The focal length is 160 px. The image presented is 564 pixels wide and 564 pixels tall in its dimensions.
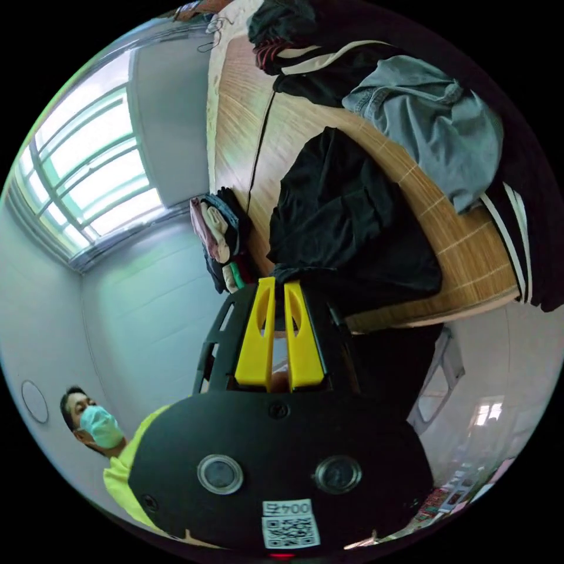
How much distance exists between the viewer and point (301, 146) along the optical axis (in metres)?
0.288

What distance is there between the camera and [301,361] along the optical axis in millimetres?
65

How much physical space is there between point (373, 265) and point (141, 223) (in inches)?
100.99

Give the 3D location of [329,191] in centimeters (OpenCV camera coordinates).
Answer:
(8.9, -18.0, 27.7)

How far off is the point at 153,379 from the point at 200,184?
233.3 cm

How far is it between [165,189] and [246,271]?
1.650 m

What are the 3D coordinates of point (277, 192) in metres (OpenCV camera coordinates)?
(-0.017, -0.282, 0.449)

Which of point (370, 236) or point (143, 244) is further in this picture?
point (143, 244)

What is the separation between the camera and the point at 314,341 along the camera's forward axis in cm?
7.3

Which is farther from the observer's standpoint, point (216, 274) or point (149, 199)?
point (149, 199)

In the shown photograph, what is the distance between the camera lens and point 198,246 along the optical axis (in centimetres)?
197.5

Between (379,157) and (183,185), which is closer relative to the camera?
(379,157)

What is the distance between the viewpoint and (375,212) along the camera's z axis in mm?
208

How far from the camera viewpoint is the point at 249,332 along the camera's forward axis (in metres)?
0.076

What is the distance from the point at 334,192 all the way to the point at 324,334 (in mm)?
292

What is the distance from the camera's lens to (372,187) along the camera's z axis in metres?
0.193

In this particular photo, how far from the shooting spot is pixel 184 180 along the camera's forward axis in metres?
1.448

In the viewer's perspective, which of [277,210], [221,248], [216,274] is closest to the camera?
[277,210]

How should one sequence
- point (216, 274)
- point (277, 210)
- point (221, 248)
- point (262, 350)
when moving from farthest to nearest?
point (216, 274) → point (221, 248) → point (277, 210) → point (262, 350)

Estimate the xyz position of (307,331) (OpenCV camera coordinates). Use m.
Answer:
(0.012, 0.022, 0.077)

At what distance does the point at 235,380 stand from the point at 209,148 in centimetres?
134.0

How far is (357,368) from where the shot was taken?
6.1cm

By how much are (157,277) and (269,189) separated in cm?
195.4
